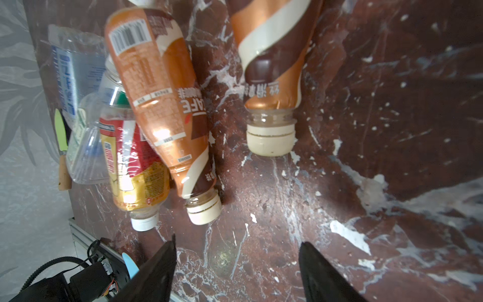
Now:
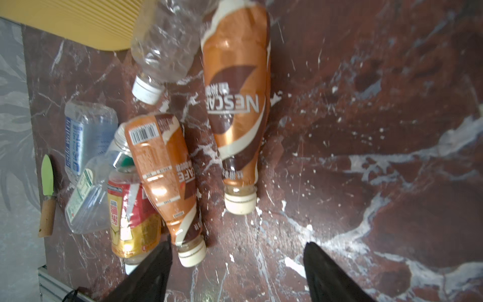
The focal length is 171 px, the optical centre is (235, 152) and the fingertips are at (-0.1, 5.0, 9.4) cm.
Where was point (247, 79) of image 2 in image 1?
out of view
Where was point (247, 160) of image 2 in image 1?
[288, 62]
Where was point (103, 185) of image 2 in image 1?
[97, 127]
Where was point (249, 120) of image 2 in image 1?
out of view
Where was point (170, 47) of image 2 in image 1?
out of view
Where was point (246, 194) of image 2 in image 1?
[281, 124]
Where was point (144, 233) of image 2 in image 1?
[147, 183]
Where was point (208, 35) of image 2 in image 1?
out of view
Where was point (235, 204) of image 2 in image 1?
[264, 140]
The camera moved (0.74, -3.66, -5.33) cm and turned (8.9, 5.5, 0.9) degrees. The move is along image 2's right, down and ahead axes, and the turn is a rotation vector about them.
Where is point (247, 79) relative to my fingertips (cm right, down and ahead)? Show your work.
In image 1: out of view, so can't triangulate
Depth ≈ 12.8 cm
Right of the camera ≈ 0.9 cm
Down from the camera ≈ -5.1 cm
Offset = (right, down, depth) - fingertips = (0.9, -5.1, 12.8) - (-0.1, 5.0, 9.4) = (1.0, -10.1, 3.4) cm
Between the fingers? no
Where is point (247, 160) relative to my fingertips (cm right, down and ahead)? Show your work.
In image 1: (288, 62)
Lens distortion: small
Corrected for the turn = (288, 62) rotated by (-8.9, -5.5, -0.9) degrees = (267, 95)
Disparity in y = 95 - 160 = -65 px
Pixels from centre = 95 - 152 = -57 px
Depth = (focal length · move down - pixels from centre · move ahead) / disparity = (171 · (-3.66) - (-57) · (-5.33)) / (-65) = (-625.86 - 303.81) / (-65) = -929.67 / (-65) = 14.3 cm
Right of the camera = (x - centre x) · depth / focal length = (247 - 235) · 14.3 / 171 = 1.0 cm
Down from the camera = (y - centre y) · depth / focal length = (160 - 152) · 14.3 / 171 = 0.7 cm
Offset = (right, down, depth) - fingertips = (1.0, 0.7, 14.3) - (-0.1, 5.0, 9.4) = (1.1, -4.3, 4.9) cm
Between the fingers? no
